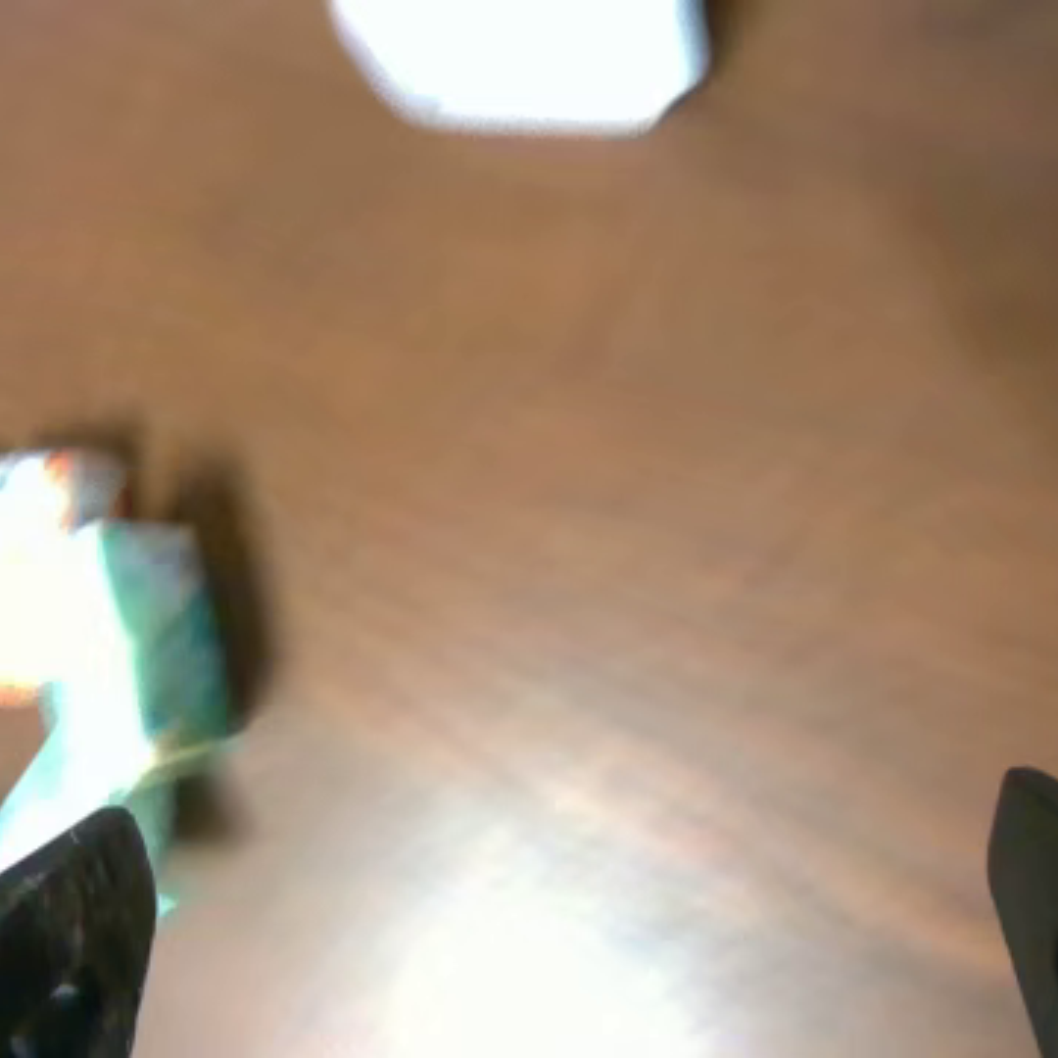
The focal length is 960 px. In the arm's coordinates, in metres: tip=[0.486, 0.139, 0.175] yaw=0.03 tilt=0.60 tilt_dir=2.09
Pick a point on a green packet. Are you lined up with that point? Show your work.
Green packet: at (133, 703)
Where the gripper would land if lowered straight down: (747, 707)
Offset right in the image ~ -0.177 m
Offset up in the image ~ -0.003 m
Image right, in the arm's axes = (cos(yaw), sin(yaw)) = (cos(0.03), sin(0.03)) = (1.000, 0.030)
Image up, in the arm's axes = (-sin(yaw), cos(yaw)) = (-0.030, 1.000)
Move = offset right * image right + offset up * image up = -0.177 * (1.000, 0.030) + (-0.003) * (-0.030, 1.000) = (-0.177, -0.008) m
Target = tip + move = (0.486, 0.139) + (-0.177, -0.008) = (0.309, 0.131) m
Length of the move = sqrt((-0.177)**2 + (-0.008)**2) = 0.177 m
Lined up (within 0.02 m)? 0.177 >= 0.02, so no
